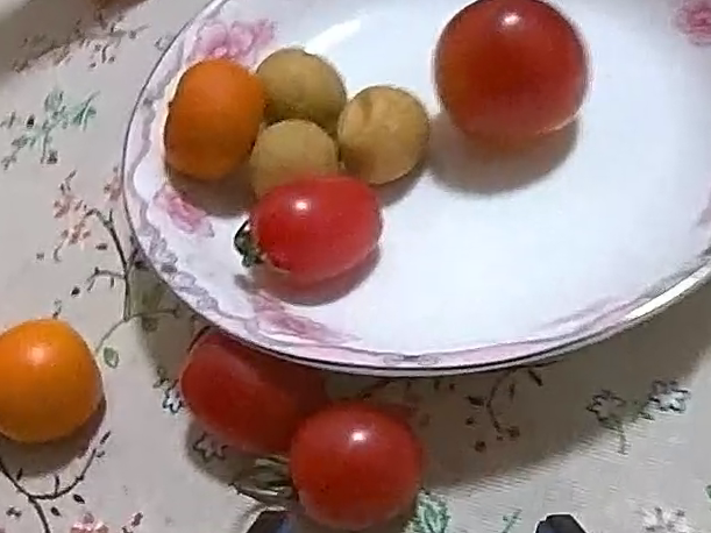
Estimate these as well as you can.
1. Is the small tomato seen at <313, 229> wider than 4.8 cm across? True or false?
false
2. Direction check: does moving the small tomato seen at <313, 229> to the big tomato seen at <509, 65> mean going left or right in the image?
right
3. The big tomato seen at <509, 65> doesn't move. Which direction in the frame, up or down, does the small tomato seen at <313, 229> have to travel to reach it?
up
